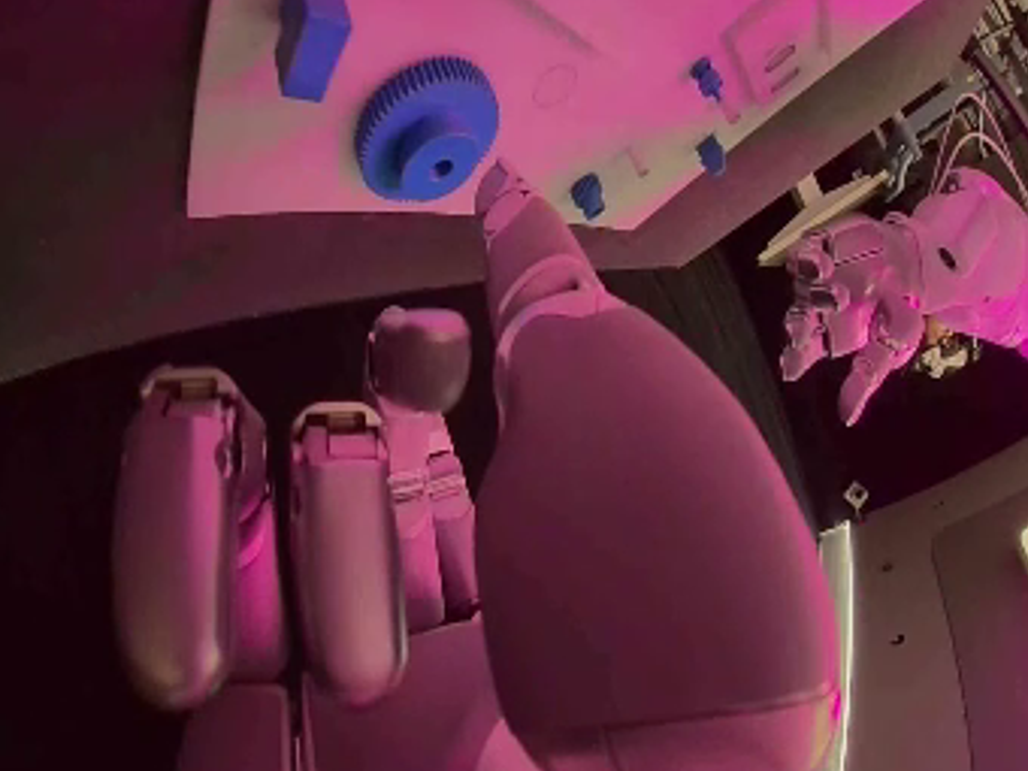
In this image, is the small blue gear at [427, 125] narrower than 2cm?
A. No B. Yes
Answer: A
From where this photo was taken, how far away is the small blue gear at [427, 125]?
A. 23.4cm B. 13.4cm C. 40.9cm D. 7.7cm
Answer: B
